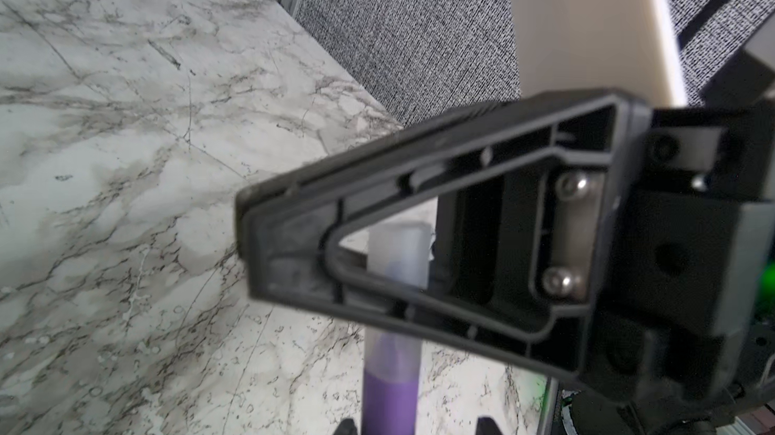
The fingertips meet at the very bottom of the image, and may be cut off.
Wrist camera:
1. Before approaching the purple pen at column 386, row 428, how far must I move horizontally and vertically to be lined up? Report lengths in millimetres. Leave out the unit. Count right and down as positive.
(-6, -11)
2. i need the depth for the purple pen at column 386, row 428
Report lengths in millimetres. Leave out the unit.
84
